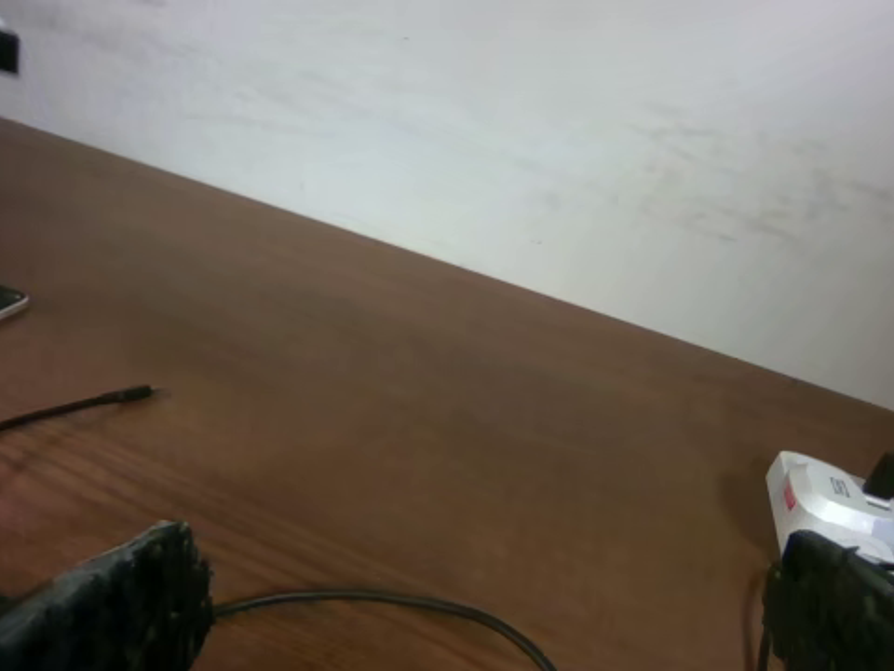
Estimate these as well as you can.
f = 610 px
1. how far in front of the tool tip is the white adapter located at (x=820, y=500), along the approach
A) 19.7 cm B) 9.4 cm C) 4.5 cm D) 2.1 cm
A
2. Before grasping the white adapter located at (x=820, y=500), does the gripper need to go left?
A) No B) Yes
A
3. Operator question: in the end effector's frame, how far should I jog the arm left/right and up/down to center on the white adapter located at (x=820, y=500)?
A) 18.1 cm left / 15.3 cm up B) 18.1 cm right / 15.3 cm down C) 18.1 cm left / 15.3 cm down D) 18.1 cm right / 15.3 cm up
B
